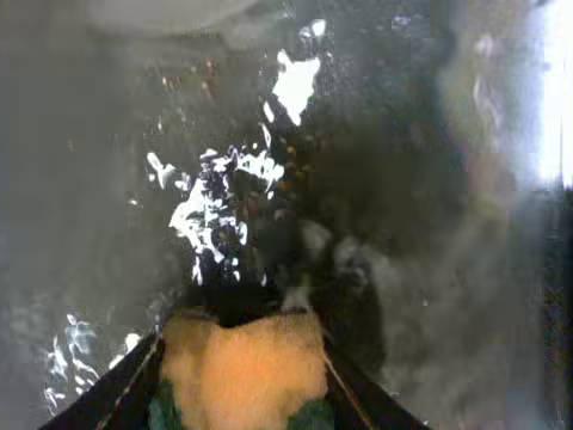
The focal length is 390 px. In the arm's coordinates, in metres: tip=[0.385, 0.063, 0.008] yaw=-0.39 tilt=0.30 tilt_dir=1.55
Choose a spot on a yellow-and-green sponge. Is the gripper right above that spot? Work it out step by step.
Yellow-and-green sponge: pixel (239, 366)
Where the gripper would land: (234, 355)
Offset right in the image ≈ 0.003 m
Offset up in the image ≈ 0.006 m, ignoring height (the point only appears below the landing spot because of the viewpoint)
Image right, in the arm's axes = (cos(yaw), sin(yaw)) = (cos(-0.39), sin(-0.39)) = (0.925, -0.380)
Image up, in the arm's axes = (-sin(yaw), cos(yaw)) = (0.380, 0.925)
Move = offset right · image right + offset up · image up = 0.003 · (0.925, -0.380) + 0.006 · (0.380, 0.925) = (0.005, 0.004) m
Goal = tip + move = (0.385, 0.063) + (0.005, 0.004) = (0.390, 0.067) m
Length of the move = √(0.005² + 0.004²) = 0.006 m
Lined up (within 0.02 m)? 0.006 < 0.02, so yes
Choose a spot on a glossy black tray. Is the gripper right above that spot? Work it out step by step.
Glossy black tray: pixel (36, 179)
Where the gripper would land: (234, 355)
Offset right in the image ≈ -0.054 m
Offset up in the image ≈ 0.042 m
Image right, in the arm's axes = (cos(yaw), sin(yaw)) = (cos(-0.39), sin(-0.39)) = (0.925, -0.380)
Image up, in the arm's axes = (-sin(yaw), cos(yaw)) = (0.380, 0.925)
Move = offset right · image right + offset up · image up = -0.054 · (0.925, -0.380) + 0.042 · (0.380, 0.925) = (-0.034, 0.059) m
Goal = tip + move = (0.385, 0.063) + (-0.034, 0.059) = (0.351, 0.122) m
Length of the move = √((-0.034)² + 0.059²) = 0.068 m
Lined up (within 0.02 m)? 0.068 ≥ 0.02, so no
